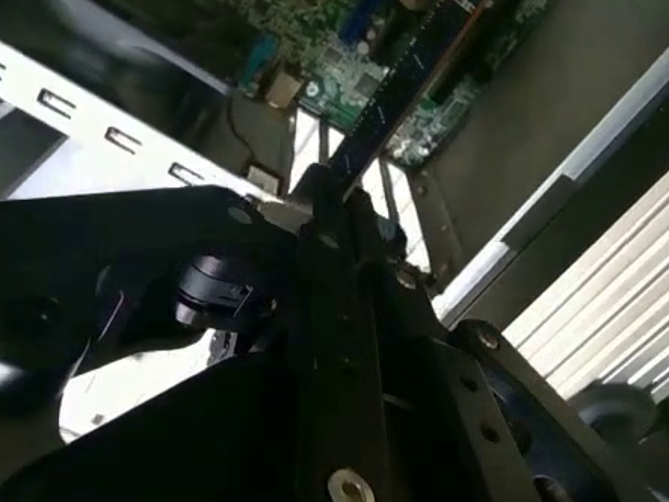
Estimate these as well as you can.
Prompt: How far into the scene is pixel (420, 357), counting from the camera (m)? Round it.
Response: Approximately 0.09 m.

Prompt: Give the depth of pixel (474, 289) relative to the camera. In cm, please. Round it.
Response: Approximately 22 cm.

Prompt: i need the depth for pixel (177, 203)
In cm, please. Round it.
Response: Approximately 10 cm.

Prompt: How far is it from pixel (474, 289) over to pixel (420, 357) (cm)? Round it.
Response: Approximately 13 cm.

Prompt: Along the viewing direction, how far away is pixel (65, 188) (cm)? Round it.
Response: Approximately 37 cm.

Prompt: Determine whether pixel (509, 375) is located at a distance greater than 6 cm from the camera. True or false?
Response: True.

